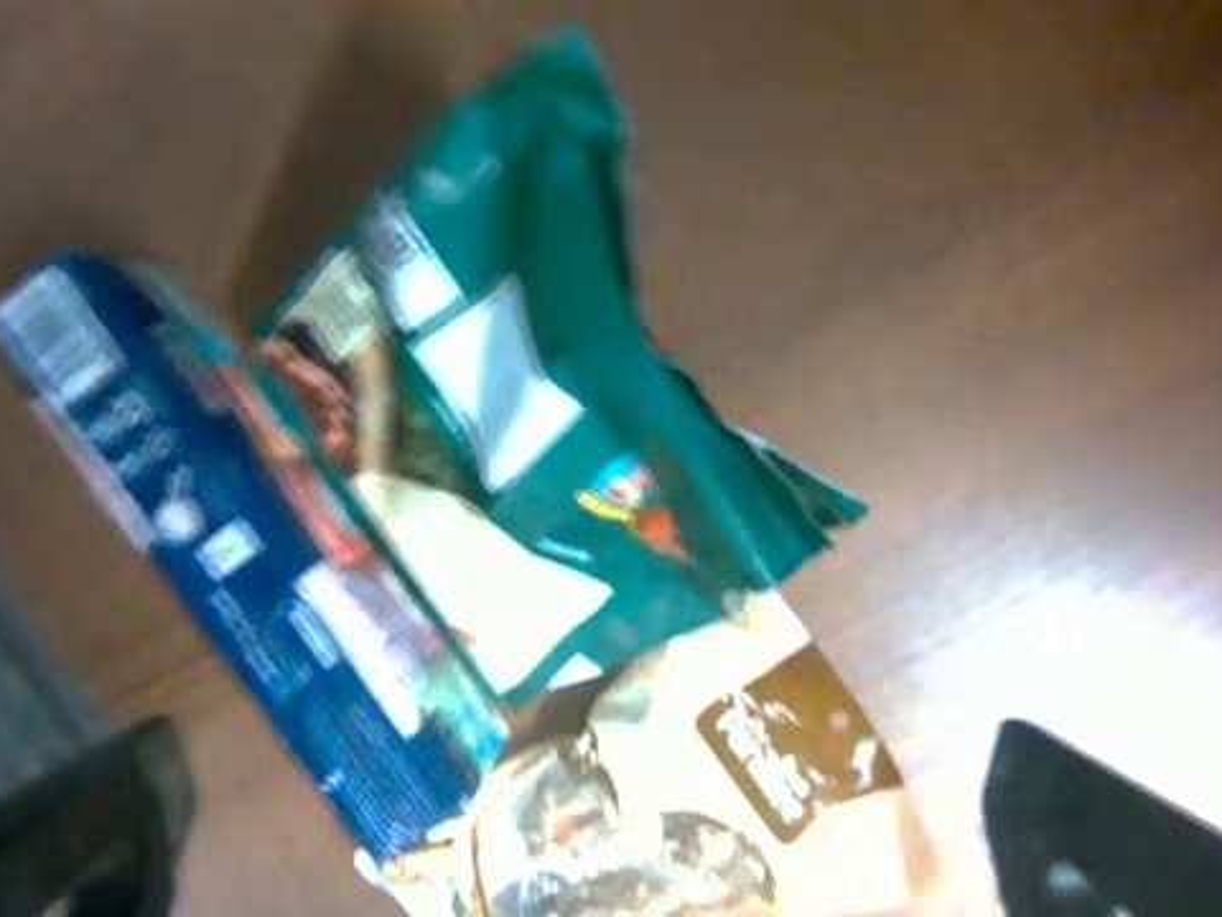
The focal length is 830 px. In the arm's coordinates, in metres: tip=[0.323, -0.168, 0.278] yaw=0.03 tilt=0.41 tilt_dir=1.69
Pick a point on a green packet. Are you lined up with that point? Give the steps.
Green packet: at (589, 518)
Where the gripper would land: (614, 540)
Offset right in the image ~ -0.009 m
Offset up in the image ~ 0.008 m
Image right, in the arm's axes = (cos(yaw), sin(yaw)) = (cos(0.03), sin(0.03)) = (1.000, 0.030)
Image up, in the arm's axes = (-sin(yaw), cos(yaw)) = (-0.030, 1.000)
Move = offset right * image right + offset up * image up = -0.009 * (1.000, 0.030) + 0.008 * (-0.030, 1.000) = (-0.009, 0.008) m
Target = tip + move = (0.323, -0.168) + (-0.009, 0.008) = (0.314, -0.160) m
Length of the move = sqrt((-0.009)**2 + 0.008**2) = 0.012 m
Lined up (within 0.02 m)? 0.012 < 0.02, so yes
